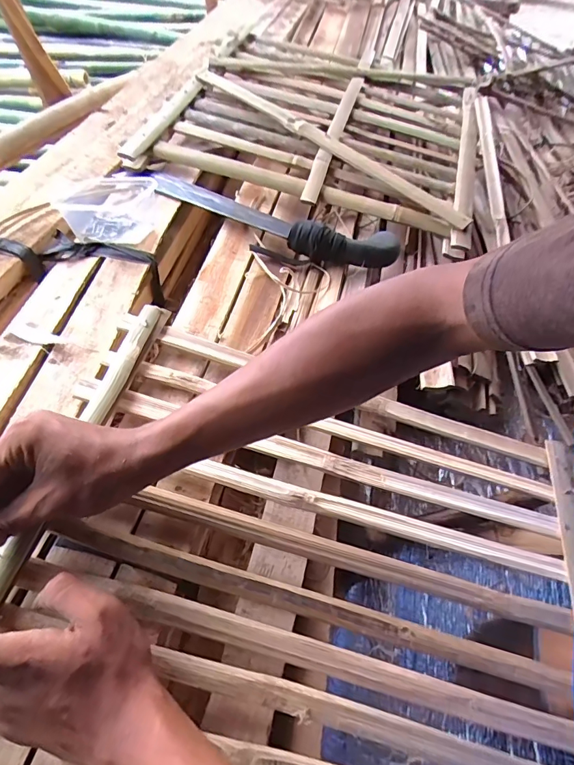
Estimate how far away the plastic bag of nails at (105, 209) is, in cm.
53.4
